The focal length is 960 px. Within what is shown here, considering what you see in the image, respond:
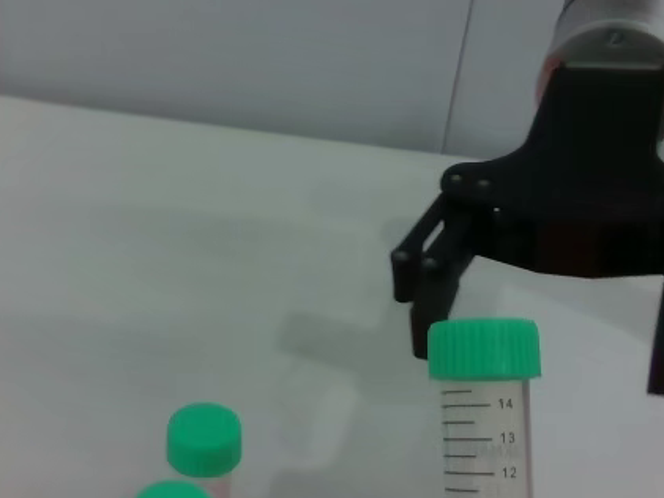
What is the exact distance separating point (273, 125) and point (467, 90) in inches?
6.04

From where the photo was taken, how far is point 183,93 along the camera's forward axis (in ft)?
2.512

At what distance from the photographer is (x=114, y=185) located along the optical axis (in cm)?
65.3

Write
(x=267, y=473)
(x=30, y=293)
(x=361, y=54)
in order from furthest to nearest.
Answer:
(x=361, y=54) → (x=30, y=293) → (x=267, y=473)

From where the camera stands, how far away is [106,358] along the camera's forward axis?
0.475 metres

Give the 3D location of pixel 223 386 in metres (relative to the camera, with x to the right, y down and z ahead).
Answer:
(-0.053, 0.068, 0.468)

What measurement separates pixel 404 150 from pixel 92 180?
0.258 meters

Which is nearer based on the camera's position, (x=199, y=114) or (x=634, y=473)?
(x=634, y=473)

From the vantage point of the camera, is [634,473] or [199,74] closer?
[634,473]

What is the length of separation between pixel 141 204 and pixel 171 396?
20.9cm

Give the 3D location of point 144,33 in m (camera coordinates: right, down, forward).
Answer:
(-0.144, -0.165, 0.742)

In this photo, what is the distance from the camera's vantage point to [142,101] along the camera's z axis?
770 mm

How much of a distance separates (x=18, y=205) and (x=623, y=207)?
0.411 metres

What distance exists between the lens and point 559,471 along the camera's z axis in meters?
0.450

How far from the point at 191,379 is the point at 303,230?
18.6 centimetres

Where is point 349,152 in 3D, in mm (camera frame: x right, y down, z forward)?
(13, -76, 762)

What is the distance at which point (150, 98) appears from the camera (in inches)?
30.24

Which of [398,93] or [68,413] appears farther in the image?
[398,93]

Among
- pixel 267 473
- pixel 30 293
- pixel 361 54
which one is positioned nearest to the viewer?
pixel 267 473

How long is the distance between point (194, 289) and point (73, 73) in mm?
296

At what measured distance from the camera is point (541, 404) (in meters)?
0.496

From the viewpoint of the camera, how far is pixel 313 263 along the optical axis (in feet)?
1.944

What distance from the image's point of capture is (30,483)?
0.390 metres
